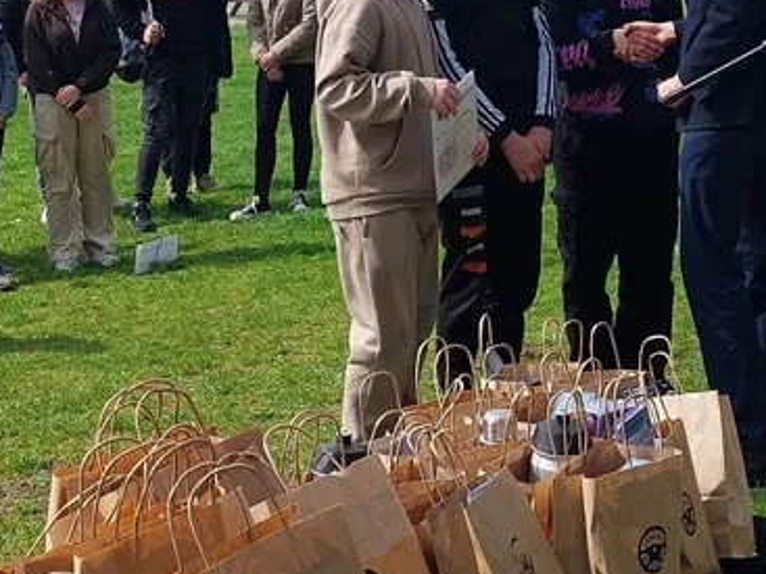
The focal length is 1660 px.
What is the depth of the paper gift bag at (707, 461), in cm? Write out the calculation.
Edge pixels: (689, 393), (740, 559)
Physical size ≈ 38.4 cm
Size in the image = √((740 - 689)² + (559 - 393)²) = 174 px
Depth = focal length × physical size / size in the image = 1660 × 38.4 / 174 = 366.3 cm
